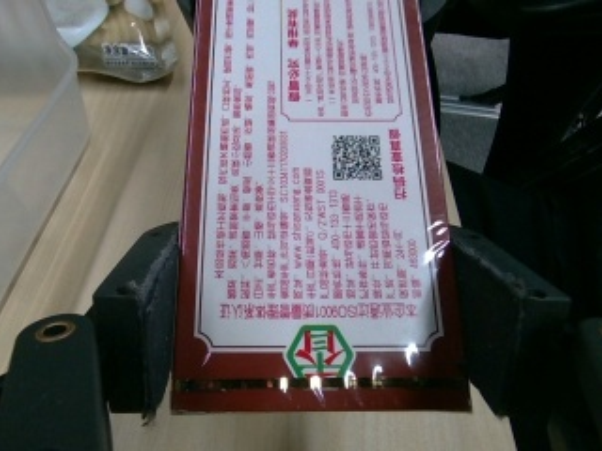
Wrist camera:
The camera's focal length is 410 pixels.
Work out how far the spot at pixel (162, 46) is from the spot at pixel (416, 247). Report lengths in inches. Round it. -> Best guess: 10 in.
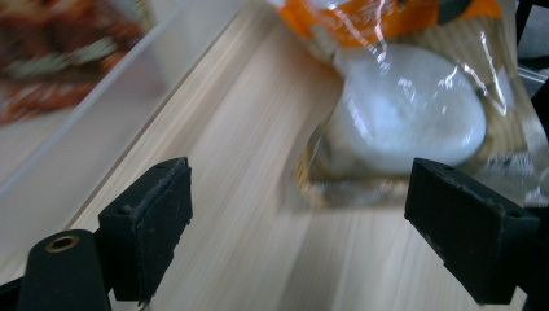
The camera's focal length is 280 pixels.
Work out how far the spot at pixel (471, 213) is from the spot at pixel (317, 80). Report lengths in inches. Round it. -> Best guess: 5 in.
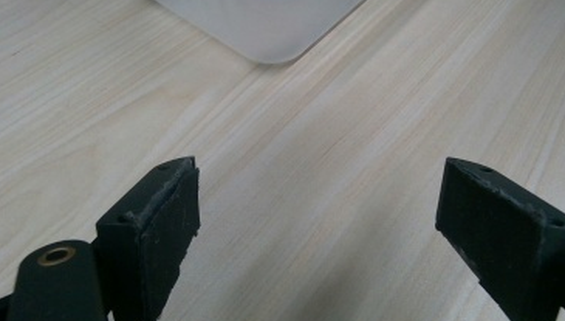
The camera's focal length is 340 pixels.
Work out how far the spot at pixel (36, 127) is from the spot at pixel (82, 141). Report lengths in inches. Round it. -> Best guess: 1 in.
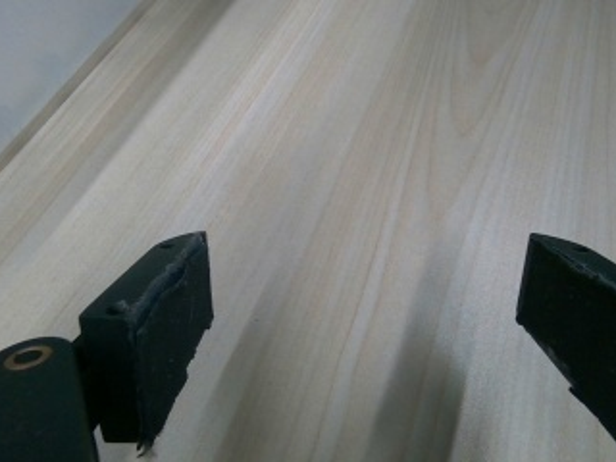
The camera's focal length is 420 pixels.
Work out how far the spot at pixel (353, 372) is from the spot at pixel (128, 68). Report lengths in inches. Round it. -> Best guess: 6 in.
